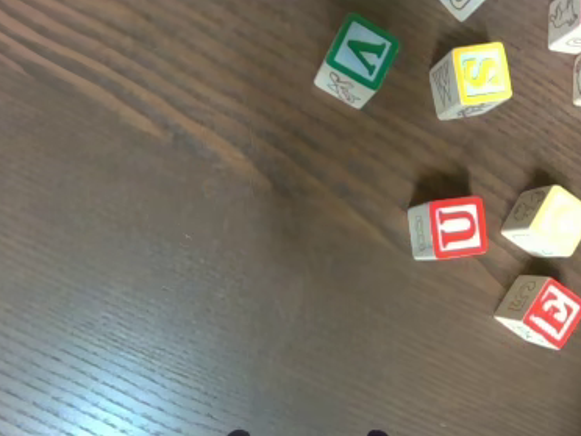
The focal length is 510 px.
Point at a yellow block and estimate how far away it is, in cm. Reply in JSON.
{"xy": [480, 60], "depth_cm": 26.3}
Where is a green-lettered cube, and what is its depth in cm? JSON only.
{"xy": [366, 46], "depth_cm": 25.3}
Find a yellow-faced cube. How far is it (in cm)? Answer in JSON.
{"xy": [550, 218], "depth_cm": 27.2}
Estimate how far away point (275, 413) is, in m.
0.283
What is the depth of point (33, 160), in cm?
25.9
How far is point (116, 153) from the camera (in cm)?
26.5
